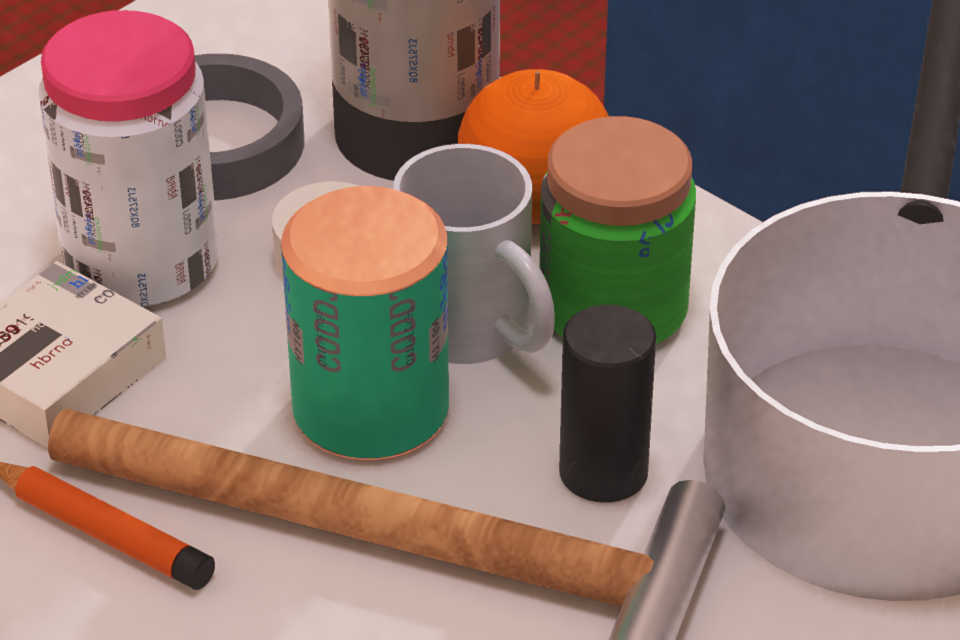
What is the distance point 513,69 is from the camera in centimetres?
260.7

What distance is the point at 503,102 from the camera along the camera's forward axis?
1297mm

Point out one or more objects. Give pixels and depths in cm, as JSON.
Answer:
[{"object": "mug", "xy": [484, 253], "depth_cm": 121.4}, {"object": "marker", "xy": [110, 525], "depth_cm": 115.9}]

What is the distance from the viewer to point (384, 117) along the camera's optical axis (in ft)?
4.386

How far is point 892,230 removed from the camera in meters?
1.217

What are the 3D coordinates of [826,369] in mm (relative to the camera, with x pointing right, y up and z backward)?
(166, -24, -1250)

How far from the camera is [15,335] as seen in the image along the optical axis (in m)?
1.234

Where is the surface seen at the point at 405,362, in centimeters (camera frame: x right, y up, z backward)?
(-3.3, -1.9, -117.0)

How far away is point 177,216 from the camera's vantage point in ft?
4.118

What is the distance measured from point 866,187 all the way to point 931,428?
590 mm

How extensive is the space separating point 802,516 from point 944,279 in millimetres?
164

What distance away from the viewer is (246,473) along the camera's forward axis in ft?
3.838

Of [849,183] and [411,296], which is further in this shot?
[849,183]

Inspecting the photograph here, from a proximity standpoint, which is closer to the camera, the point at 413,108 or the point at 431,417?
the point at 431,417

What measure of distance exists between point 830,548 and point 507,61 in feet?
5.028

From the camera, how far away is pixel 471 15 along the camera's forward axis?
4.281 ft

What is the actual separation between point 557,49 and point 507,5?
91 millimetres
